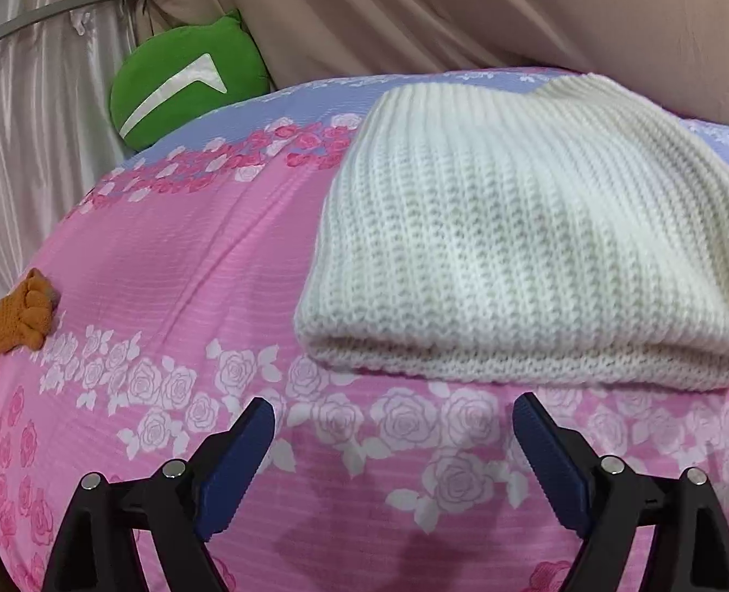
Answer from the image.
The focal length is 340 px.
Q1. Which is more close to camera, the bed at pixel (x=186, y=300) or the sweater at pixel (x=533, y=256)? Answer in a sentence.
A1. The sweater is the nearer one.

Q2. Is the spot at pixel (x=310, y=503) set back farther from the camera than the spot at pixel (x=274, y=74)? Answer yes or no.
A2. no

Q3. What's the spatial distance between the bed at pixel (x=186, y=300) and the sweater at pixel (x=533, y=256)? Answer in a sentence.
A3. They're about 189 millimetres apart.

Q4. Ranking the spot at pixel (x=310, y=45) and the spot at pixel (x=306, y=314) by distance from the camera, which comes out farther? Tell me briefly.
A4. the spot at pixel (x=310, y=45)

